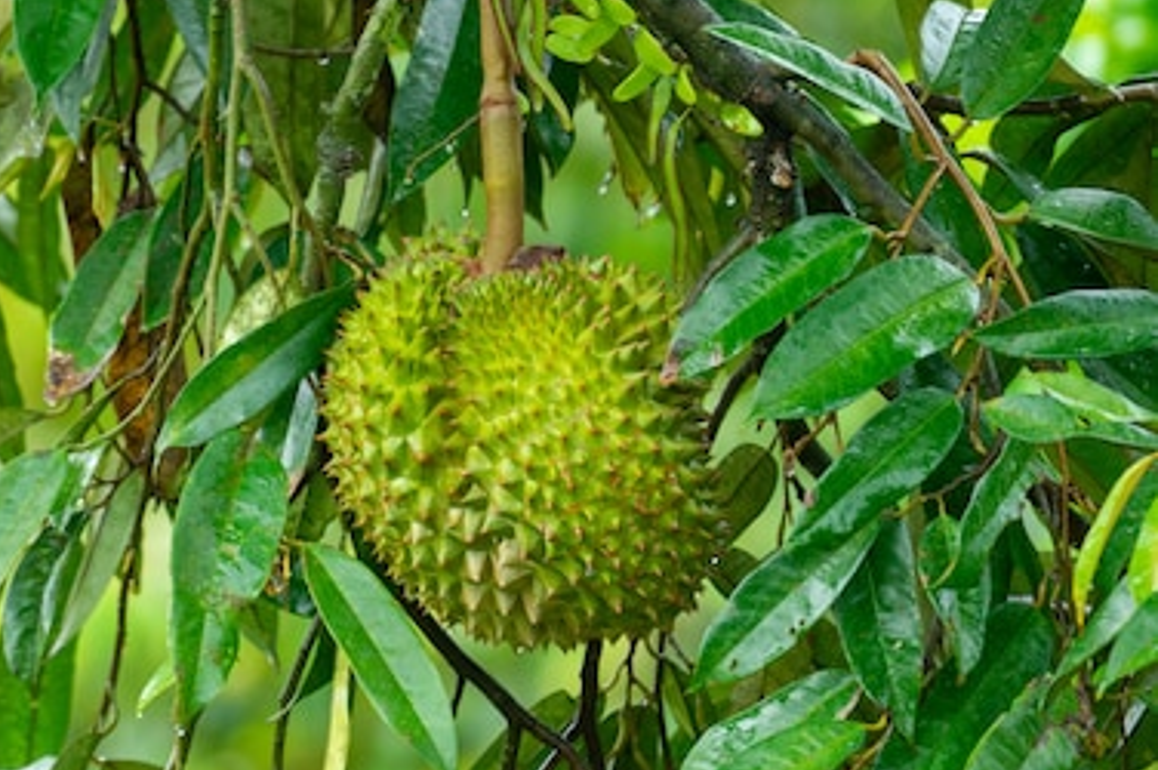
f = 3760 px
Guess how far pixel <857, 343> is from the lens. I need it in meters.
1.51

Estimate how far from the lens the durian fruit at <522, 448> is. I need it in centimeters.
162

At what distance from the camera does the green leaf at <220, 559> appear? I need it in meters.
1.54

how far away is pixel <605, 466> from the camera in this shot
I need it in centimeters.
162

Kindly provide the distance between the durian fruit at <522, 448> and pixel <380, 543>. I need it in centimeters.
8

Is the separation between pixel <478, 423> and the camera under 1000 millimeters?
No.

